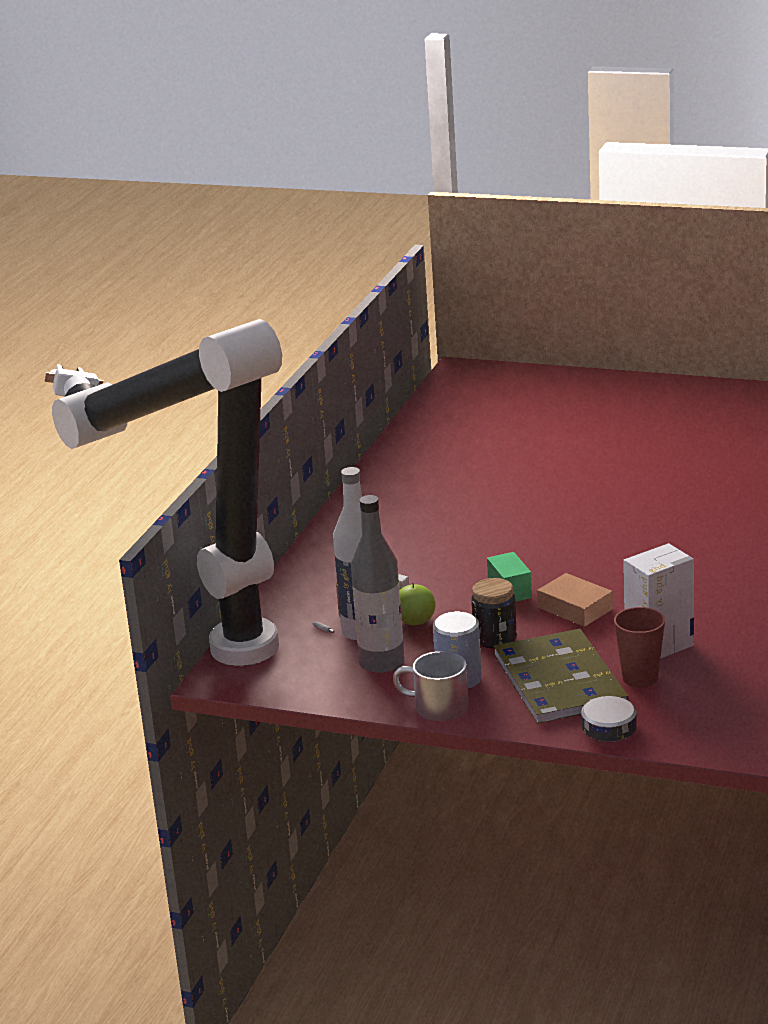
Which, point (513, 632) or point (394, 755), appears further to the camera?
point (394, 755)

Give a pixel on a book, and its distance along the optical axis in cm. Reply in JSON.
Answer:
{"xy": [557, 674], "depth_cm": 332.4}

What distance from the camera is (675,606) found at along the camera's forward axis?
3351 mm

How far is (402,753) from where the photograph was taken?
461.3 centimetres

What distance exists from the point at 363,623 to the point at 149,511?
2492mm

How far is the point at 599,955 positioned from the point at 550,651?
2.792 ft

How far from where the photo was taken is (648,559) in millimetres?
3339

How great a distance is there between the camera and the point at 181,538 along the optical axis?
344.4 cm

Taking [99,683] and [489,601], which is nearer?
[489,601]

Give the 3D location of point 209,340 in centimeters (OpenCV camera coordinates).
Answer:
(-26.5, -26.1, 313.8)

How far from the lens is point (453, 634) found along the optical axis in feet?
10.764

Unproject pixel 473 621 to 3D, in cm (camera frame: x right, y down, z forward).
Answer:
(14.3, 17.6, 330.8)

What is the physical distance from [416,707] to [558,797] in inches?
48.18

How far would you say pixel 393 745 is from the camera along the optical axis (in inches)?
181.76

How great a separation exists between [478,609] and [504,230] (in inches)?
48.45

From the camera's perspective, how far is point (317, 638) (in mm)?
3511

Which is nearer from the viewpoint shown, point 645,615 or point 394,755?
point 645,615

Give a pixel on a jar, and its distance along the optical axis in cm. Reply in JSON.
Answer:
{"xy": [494, 611], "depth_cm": 340.2}

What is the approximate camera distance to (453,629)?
3.290m
